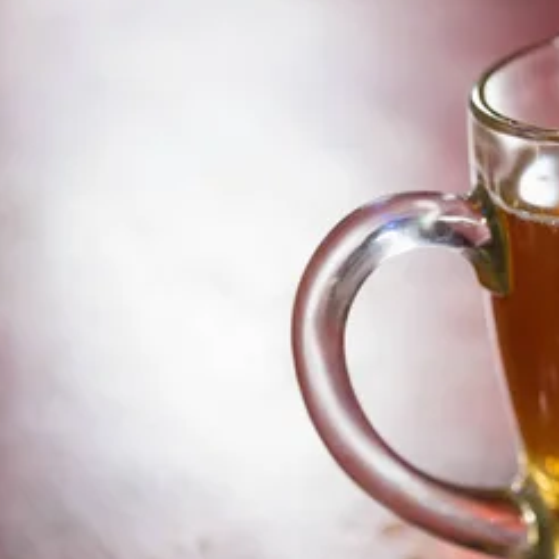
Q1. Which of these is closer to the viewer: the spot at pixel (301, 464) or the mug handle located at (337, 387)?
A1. mug handle located at (337, 387)

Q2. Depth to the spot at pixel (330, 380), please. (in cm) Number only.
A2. 54.8

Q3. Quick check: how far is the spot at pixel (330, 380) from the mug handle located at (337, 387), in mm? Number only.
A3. 2

